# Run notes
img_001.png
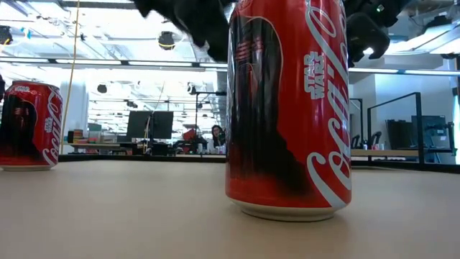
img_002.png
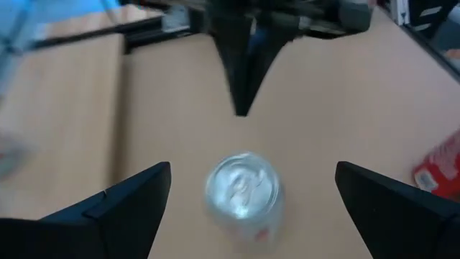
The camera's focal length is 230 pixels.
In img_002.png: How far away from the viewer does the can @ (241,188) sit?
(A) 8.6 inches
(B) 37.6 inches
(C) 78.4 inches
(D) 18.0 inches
(A)
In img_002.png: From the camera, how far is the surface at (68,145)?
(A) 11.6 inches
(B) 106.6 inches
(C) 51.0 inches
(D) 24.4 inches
(A)
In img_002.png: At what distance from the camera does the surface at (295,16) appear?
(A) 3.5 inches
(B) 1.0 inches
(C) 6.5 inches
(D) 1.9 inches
(C)
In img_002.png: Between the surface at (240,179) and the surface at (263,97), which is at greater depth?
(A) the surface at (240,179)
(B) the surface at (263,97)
(B)
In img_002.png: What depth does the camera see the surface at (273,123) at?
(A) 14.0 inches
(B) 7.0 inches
(A)
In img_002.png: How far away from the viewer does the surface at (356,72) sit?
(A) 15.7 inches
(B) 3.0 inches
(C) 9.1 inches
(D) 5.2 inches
(A)
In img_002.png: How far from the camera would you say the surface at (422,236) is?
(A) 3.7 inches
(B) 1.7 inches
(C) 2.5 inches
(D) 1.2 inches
(C)
